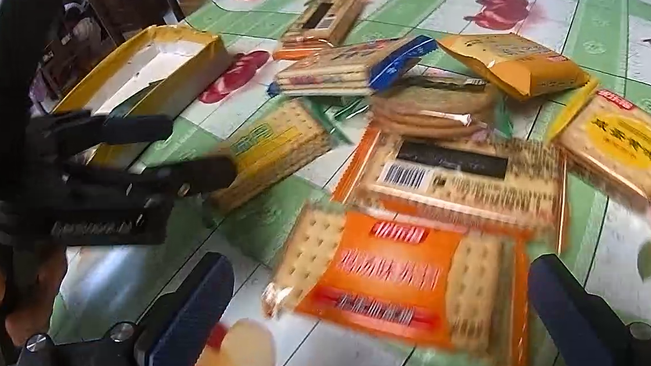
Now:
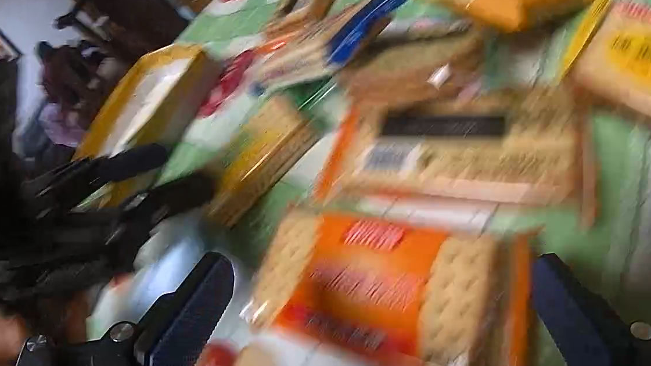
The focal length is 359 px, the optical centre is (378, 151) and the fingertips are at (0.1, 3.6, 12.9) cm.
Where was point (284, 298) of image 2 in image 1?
[313, 280]
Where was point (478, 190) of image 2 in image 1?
[480, 210]
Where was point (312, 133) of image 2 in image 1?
[329, 141]
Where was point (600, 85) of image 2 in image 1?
[580, 150]
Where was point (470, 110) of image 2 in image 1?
[480, 150]
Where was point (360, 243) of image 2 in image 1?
[390, 235]
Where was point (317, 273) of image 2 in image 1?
[348, 259]
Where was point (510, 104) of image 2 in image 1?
[512, 151]
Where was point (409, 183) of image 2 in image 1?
[426, 197]
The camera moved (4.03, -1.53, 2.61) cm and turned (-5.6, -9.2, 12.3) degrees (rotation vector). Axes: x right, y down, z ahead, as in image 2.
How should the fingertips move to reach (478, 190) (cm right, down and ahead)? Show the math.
Same point in image 1: (480, 210)
Lens distortion: small
With the camera's turn undone = (480, 210) rotated by (5.6, 9.2, -12.3) degrees = (552, 147)
Shift in x = 552 − 478 = 74 px
Pixels from centre = 552 − 378 = 174 px
Depth = (focal length × move right − pixels from centre × move ahead) ÷ shift = (359 × 4.03 − 174 × 2.61) ÷ 74 = (1446.77 − 454.14) ÷ 74 = 992.63 ÷ 74 = 13.4 cm
Right of the camera = (x − centre x) × depth ÷ focal length = (478 − 378) × 13.4 ÷ 359 = 3.7 cm
Down from the camera = (y − centre y) × depth ÷ focal length = (190 − 151) × 13.4 ÷ 359 = 1.5 cm
Offset = (right, down, depth) − fingertips = (3.7, 1.5, 13.4) − (0.1, 3.6, 12.9) = (3.6, -2.1, 0.5) cm
Between the fingers? no
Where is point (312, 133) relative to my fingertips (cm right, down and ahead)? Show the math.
Same point in image 1: (329, 141)
Lens distortion: small
With the camera's turn undone = (329, 141) rotated by (5.6, 9.2, -12.3) degrees = (382, 111)
Shift in x = 382 − 312 = 70 px
Pixels from centre = 382 − 378 = 4 px
Depth = (focal length × move right − pixels from centre × move ahead) ÷ shift = (359 × 4.03 − 4 × 2.61) ÷ 70 = (1446.77 − 10.44) ÷ 70 = 1436.33 ÷ 70 = 20.5 cm
Right of the camera = (x − centre x) × depth ÷ focal length = (312 − 378) × 20.5 ÷ 359 = -3.8 cm
Down from the camera = (y − centre y) × depth ÷ focal length = (133 − 151) × 20.5 ÷ 359 = -1.0 cm
Offset = (right, down, depth) − fingertips = (-3.8, -1.0, 20.5) − (0.1, 3.6, 12.9) = (-3.9, -4.6, 7.6) cm
Between the fingers? no
